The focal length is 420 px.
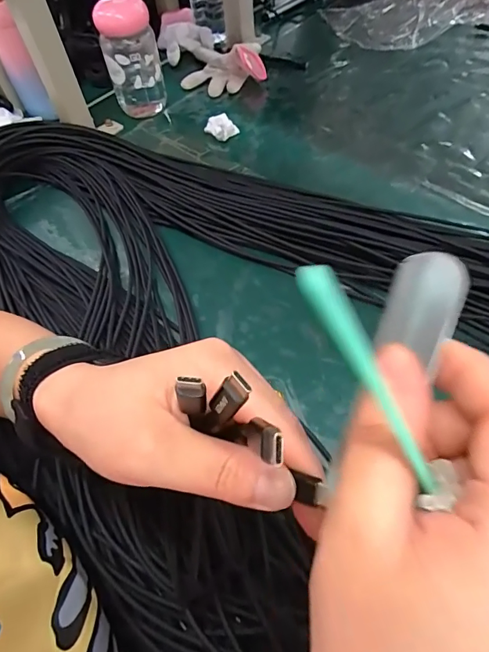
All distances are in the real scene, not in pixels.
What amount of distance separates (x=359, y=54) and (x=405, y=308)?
70.4 centimetres

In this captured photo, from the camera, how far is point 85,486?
0.30m

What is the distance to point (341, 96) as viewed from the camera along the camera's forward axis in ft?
2.04

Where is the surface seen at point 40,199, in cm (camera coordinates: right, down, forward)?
(-26.2, -16.2, 53.4)

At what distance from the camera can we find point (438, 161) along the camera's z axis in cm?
52.3

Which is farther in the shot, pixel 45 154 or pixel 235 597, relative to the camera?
pixel 45 154

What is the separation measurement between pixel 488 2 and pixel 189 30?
514mm

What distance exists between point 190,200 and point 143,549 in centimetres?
35.9

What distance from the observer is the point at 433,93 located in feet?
2.02

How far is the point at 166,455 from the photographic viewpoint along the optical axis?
139 mm

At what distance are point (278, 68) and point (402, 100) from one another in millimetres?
205

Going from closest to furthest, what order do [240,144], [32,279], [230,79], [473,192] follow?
[32,279], [473,192], [240,144], [230,79]

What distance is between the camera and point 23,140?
1.670ft

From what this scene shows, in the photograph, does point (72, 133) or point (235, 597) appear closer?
point (235, 597)

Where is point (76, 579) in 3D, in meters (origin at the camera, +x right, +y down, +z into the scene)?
(-0.092, 0.138, 0.226)

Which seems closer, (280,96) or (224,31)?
(280,96)

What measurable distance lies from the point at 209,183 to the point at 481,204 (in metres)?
0.31

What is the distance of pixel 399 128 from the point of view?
1.851 ft

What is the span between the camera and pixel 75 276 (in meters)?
0.44

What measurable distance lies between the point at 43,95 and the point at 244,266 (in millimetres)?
408

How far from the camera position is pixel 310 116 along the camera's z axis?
1.966 ft

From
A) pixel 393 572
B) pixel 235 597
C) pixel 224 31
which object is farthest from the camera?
pixel 224 31

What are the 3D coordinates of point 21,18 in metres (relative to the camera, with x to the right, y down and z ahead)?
(-0.248, -0.341, 0.461)
